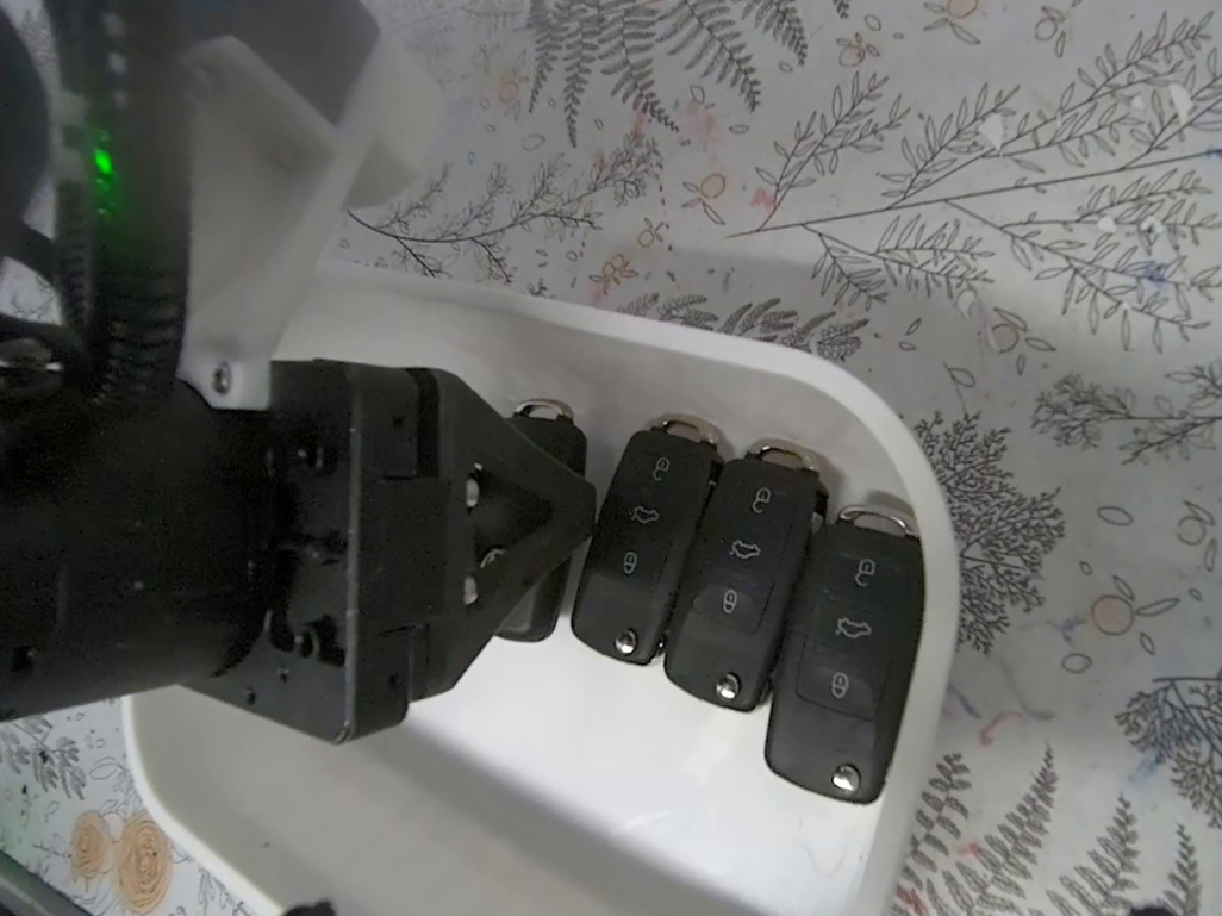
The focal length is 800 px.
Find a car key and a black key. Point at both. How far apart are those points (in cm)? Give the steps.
Car key: pixel (850, 647), depth ≈ 20.2 cm
Black key: pixel (748, 552), depth ≈ 21.8 cm
Difference across the image ≈ 3.3 cm
Depth difference = 21.8 − 20.2 = 1.6 cm
Distance = √(difference across the image² + depth difference²) = √(3.3² + 1.6²) = 3.7 cm
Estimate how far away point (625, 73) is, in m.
0.288
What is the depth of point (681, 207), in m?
0.268
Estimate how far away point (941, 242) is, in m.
0.228
